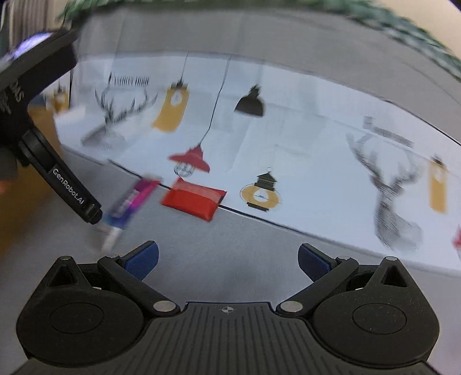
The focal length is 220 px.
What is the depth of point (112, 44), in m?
0.415
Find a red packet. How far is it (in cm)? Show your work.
Pixel: (194, 198)
Edge pixels: (170, 189), (218, 207)
Span in pixels = sqrt((218 - 170)^2 + (207 - 189)^2) = 51 px
Real span: about 8.1 cm
Depth = focal length * real span / span in pixels = 220 * 8.1 / 51 = 34.9 cm
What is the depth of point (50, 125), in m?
0.231
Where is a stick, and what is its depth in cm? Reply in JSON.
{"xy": [132, 198], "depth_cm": 31.1}
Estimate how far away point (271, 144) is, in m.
0.395
